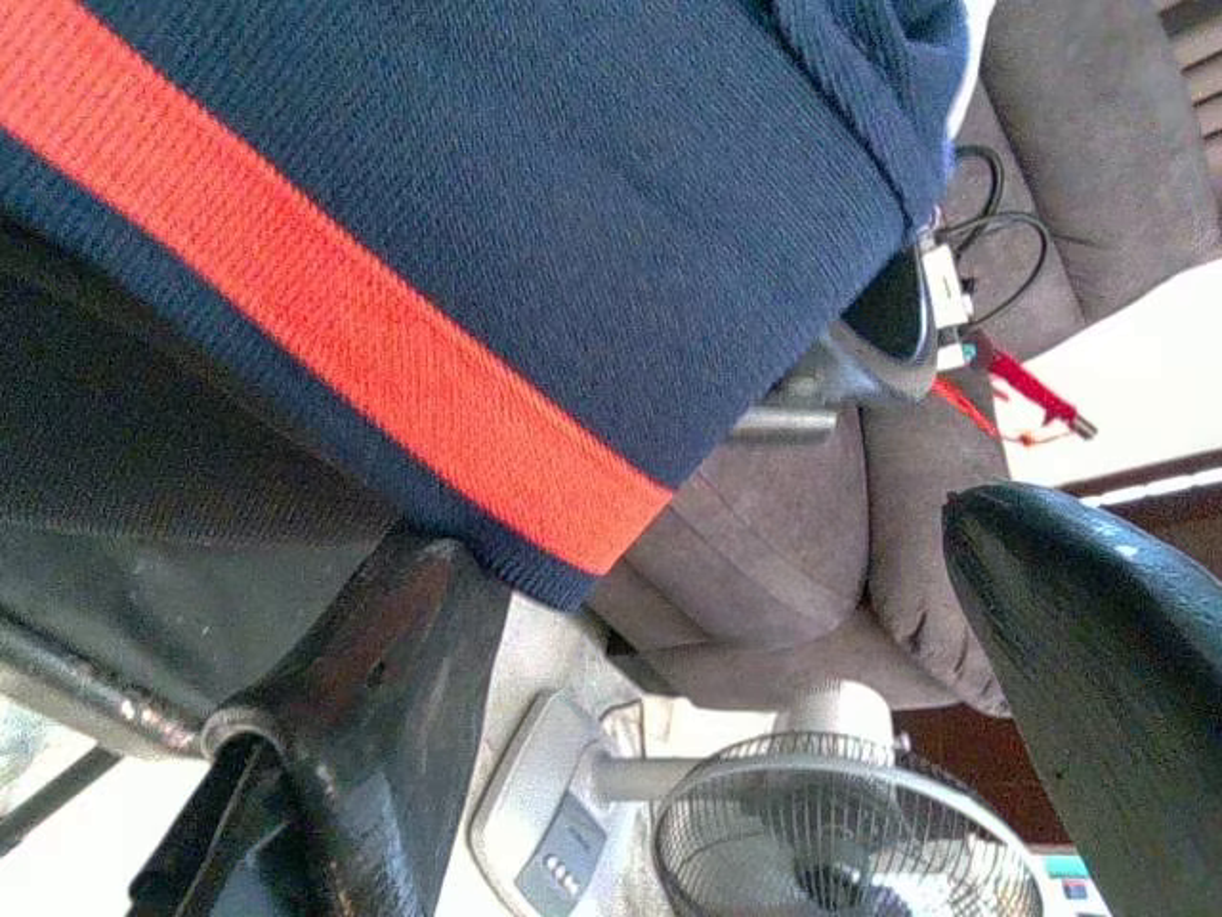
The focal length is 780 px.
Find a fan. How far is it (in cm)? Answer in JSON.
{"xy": [821, 841], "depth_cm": 67.4}
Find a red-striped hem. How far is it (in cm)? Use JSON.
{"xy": [384, 365], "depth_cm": 8.0}
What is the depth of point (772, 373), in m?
0.098
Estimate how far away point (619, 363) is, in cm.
8.7
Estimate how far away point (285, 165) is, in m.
0.072
